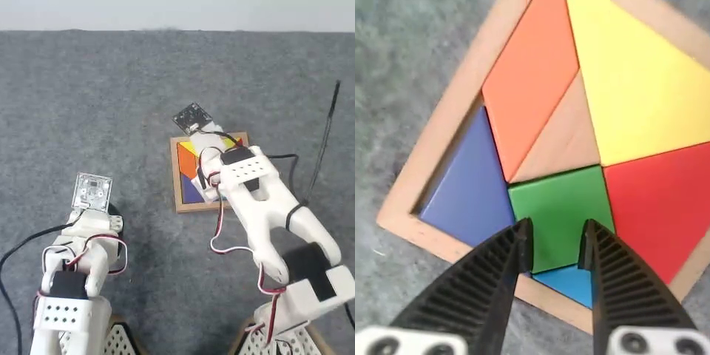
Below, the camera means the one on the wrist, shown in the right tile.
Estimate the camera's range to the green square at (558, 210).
5.0 inches

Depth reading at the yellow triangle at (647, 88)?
4.7 inches

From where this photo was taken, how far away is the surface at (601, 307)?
3.4 inches

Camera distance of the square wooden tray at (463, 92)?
4.8 inches

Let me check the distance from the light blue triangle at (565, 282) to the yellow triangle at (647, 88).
3.2 inches

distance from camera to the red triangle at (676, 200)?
5.0 inches

